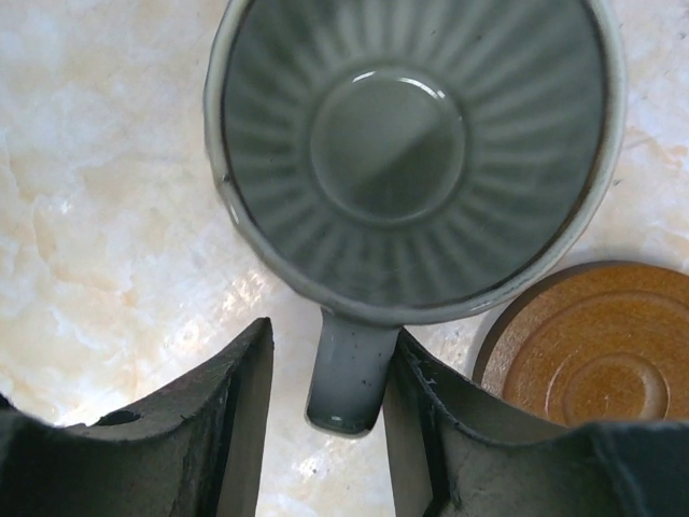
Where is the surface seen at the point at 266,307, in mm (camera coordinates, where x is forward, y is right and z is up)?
(184, -31, -19)

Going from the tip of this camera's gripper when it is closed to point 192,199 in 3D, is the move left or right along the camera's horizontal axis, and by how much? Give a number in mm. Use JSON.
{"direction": "left", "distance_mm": 53}

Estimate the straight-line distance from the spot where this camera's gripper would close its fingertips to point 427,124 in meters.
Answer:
0.077

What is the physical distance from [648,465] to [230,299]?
0.165 meters

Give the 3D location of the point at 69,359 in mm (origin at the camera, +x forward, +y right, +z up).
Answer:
(187, -112, -41)

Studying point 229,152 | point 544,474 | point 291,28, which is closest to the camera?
point 544,474

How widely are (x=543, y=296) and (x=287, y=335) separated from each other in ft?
0.324

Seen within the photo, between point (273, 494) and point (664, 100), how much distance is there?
0.220 meters

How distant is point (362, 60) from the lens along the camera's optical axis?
6.10 inches

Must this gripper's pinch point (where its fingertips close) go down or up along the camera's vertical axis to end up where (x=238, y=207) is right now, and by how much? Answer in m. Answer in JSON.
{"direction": "up", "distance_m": 0.032}

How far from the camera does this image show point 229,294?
18.3 cm

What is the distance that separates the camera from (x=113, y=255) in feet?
0.594

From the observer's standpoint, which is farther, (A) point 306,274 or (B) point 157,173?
(B) point 157,173

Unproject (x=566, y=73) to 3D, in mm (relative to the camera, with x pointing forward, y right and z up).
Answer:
(103, 49, 41)

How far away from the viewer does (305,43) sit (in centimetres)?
13.6

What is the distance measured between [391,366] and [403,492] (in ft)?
0.089

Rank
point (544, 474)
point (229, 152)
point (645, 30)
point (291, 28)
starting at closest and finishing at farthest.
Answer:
point (544, 474)
point (229, 152)
point (291, 28)
point (645, 30)

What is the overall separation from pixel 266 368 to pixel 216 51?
7.7 centimetres

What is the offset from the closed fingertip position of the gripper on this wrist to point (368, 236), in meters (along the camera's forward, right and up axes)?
(0.013, 0.014, 0.029)

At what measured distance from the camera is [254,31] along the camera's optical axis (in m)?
0.100

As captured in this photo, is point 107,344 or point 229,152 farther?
point 107,344

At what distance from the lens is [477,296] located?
0.098m

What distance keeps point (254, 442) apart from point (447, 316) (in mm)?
51

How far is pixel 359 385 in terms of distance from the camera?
0.354 ft

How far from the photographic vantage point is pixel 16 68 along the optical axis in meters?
0.172

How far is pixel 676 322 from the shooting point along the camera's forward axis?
17.5cm

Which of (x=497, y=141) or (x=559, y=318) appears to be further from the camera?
(x=559, y=318)
